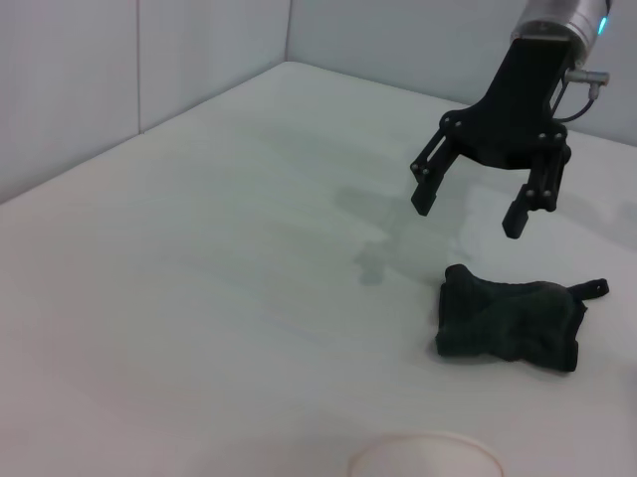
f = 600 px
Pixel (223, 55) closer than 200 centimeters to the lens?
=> Yes.
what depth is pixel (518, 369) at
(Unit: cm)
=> Close to 41.9 centimeters.
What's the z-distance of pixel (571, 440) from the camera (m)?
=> Pixel (571, 440) sits about 0.371 meters away.
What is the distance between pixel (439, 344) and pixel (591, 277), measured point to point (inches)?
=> approx 8.2 inches
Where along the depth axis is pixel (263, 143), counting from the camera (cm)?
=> Estimated at 67.0 centimeters.
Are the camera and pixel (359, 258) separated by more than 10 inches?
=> Yes.
